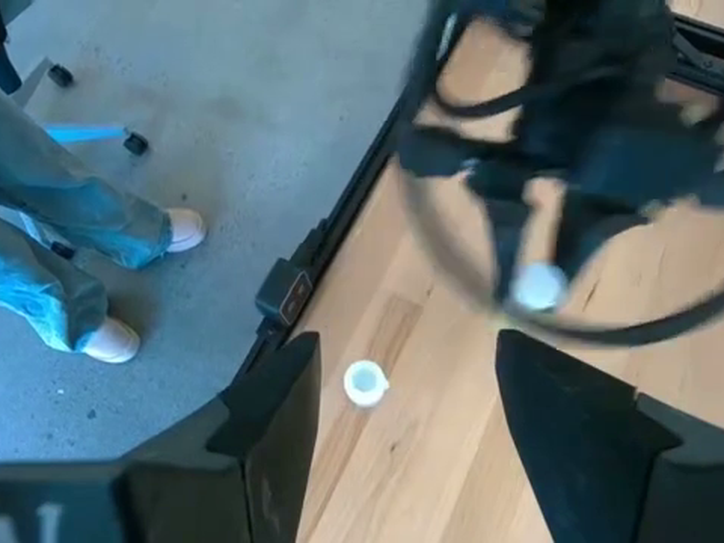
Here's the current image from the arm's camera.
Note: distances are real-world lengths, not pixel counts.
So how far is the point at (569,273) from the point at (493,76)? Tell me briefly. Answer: 35.5cm or so.
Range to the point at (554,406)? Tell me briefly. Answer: Around 7.9cm.
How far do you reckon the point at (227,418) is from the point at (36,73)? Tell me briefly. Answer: approx 188.6cm
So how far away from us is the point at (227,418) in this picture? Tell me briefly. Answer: Close to 6.5cm.
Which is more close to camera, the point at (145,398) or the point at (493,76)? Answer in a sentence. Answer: The point at (493,76) is the nearer one.
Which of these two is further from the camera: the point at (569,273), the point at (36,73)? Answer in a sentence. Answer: The point at (36,73) lies farther out.
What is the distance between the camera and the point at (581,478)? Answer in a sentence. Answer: It's roughly 7.2cm from the lens.
